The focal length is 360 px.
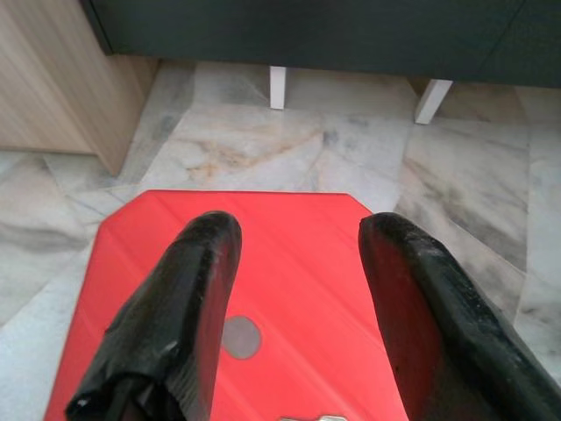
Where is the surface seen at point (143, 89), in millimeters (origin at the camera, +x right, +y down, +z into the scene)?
(-373, -321, 964)

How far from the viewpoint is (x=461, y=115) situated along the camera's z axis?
1010mm

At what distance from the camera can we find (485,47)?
2.263 ft

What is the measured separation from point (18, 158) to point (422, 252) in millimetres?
1085

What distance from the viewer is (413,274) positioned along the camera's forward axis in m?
0.067

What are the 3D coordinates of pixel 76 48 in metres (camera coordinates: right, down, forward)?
(-0.387, -0.303, 0.669)

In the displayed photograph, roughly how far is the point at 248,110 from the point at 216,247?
97.7cm

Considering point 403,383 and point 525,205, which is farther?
point 525,205

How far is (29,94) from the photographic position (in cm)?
64.7

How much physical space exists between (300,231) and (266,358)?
10.9cm

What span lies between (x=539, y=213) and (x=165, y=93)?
105.2 cm

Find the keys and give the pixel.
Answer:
(333, 418)

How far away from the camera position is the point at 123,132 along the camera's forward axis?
2.879 ft

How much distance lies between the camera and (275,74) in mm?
897

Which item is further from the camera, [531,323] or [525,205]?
[525,205]

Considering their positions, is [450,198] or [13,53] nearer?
[13,53]

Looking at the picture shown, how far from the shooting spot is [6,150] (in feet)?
2.719

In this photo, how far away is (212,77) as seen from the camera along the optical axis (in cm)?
107.0
